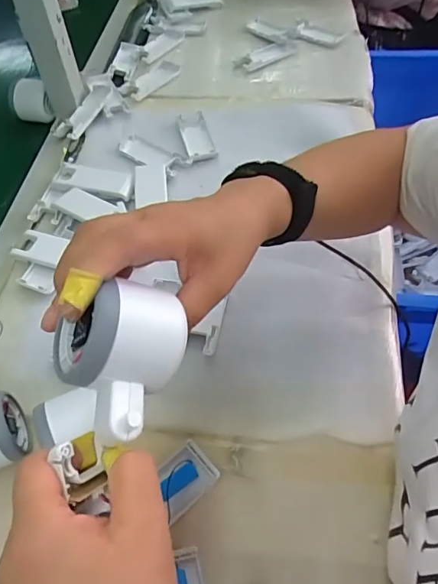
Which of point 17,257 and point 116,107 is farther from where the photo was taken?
point 116,107

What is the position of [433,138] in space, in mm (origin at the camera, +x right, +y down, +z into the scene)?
(157, -113, 352)

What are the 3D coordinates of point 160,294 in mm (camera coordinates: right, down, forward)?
(-33, 1, 259)

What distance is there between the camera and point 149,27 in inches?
30.87

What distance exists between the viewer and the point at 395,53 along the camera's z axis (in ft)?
2.555

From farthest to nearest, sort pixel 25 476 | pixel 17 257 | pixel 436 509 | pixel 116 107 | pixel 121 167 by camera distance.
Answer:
pixel 116 107, pixel 121 167, pixel 17 257, pixel 436 509, pixel 25 476

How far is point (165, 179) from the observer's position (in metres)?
0.577

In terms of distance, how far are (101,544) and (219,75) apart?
0.671 m

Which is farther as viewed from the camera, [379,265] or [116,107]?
[116,107]

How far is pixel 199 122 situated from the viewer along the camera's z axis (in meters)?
0.646

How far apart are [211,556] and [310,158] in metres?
0.312

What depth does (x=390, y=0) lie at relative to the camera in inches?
36.80

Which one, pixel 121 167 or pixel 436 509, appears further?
pixel 121 167

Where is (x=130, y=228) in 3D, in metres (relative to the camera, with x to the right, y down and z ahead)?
(-0.045, -0.032, 0.238)

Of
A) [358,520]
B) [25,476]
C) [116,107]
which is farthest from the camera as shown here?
[116,107]

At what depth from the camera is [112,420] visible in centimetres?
22.7

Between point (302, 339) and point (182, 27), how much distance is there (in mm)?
594

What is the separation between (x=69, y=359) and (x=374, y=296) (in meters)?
0.331

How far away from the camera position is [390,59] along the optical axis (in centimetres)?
78.2

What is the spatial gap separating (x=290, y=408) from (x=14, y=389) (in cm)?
25.2

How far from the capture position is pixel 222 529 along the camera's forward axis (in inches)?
14.67

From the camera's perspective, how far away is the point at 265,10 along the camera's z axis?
804 millimetres

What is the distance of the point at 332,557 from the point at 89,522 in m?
0.226
